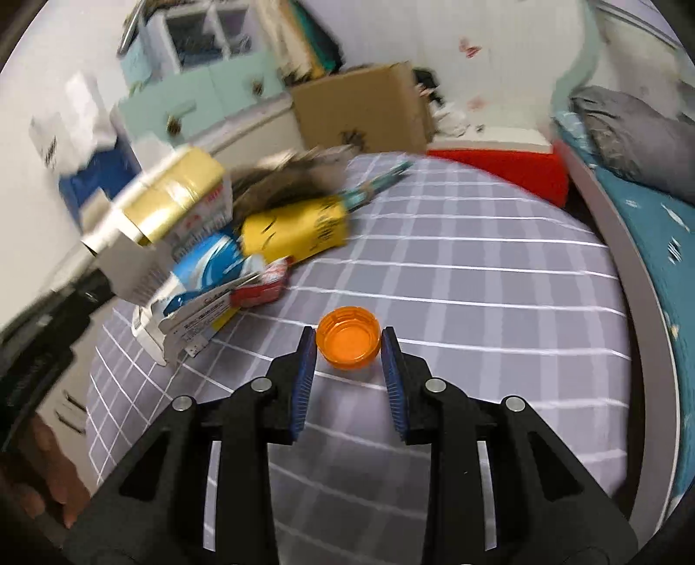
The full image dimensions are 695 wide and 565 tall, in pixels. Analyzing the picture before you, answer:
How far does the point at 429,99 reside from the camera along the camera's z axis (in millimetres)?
1163

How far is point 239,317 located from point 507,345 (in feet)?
0.664

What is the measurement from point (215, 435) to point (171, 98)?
0.933 meters

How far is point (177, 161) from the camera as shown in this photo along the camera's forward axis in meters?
0.099

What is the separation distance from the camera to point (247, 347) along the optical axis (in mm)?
188

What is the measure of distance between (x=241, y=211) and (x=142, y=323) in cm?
13.2

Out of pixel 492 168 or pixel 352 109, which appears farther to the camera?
pixel 492 168

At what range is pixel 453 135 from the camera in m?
1.230

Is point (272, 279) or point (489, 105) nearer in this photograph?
point (272, 279)

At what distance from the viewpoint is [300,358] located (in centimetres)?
9.2

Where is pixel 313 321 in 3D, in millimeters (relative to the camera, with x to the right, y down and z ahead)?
(-26, 38, 190)

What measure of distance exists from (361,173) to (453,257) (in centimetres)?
20.5

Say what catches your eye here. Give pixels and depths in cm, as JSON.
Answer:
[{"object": "yellow packet", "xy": [295, 230], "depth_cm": 21.8}, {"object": "brown cardboard box", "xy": [365, 108], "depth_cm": 86.6}, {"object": "blue snack packet", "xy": [208, 265], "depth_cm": 20.0}, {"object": "orange bottle cap", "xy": [348, 337], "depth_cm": 12.1}, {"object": "checked tablecloth", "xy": [478, 270], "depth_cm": 18.2}, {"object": "red-and-white wrapper", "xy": [260, 285], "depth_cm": 20.0}]

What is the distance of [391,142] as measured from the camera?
94.3cm

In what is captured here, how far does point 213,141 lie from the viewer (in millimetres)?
772

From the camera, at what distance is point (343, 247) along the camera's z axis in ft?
0.800

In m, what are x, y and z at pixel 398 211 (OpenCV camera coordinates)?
(0.050, -0.058, 0.263)

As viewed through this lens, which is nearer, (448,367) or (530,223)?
(448,367)
